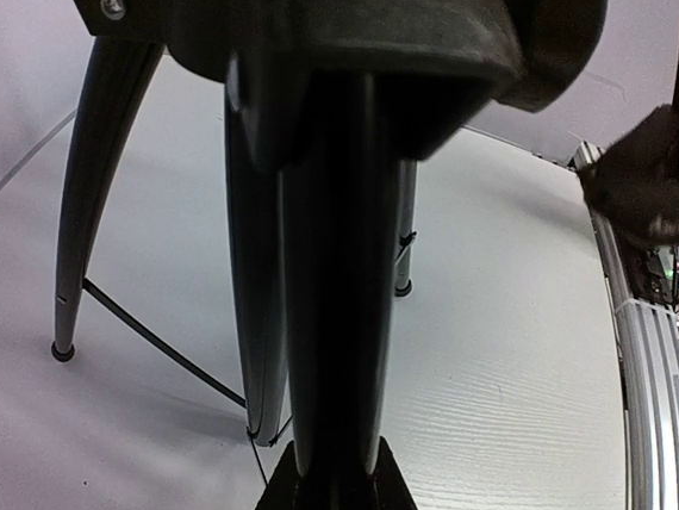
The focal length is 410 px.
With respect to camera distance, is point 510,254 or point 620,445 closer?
point 620,445

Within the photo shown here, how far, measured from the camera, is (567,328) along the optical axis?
0.361 metres

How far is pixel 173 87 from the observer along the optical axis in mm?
498

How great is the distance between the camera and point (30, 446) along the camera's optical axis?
0.214 metres

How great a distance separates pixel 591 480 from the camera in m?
0.265

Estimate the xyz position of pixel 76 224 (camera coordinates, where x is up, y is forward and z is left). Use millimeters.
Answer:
(10, 112, 85)

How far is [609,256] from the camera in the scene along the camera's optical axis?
0.432m

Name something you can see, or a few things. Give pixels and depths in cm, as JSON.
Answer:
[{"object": "rail", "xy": [656, 386], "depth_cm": 31.8}]

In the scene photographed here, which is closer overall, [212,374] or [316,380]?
[316,380]

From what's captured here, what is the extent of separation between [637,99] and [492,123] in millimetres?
244

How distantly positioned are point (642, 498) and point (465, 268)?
292 mm

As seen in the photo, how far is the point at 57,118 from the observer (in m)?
0.439

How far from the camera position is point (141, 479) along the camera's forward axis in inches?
8.80

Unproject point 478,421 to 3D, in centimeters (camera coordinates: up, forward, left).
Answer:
(-13.2, 29.1, -11.0)

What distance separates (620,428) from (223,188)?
0.459 m

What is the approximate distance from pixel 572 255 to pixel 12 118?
0.691m

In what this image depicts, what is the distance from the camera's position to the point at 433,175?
46.4cm

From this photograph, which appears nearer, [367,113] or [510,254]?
[367,113]
